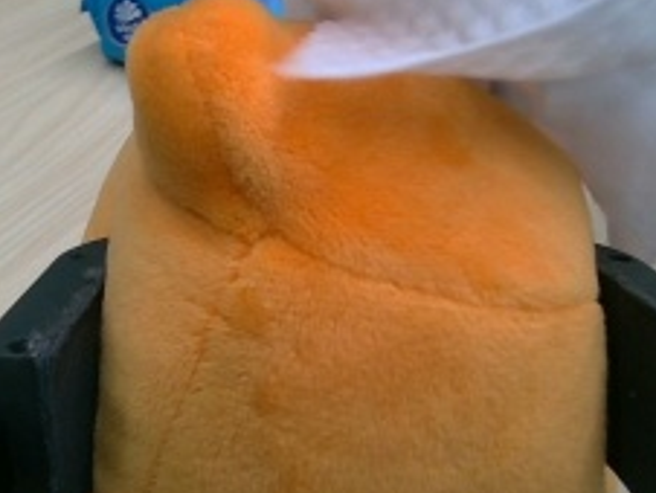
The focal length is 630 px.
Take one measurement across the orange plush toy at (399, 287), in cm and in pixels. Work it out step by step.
Real size ≈ 6.0 cm
Opposite edges: (105, 287), (596, 287)
Apparent size = 596 − 105 = 491 px
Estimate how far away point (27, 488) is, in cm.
7.0
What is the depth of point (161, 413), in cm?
7.0
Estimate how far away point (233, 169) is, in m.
0.07
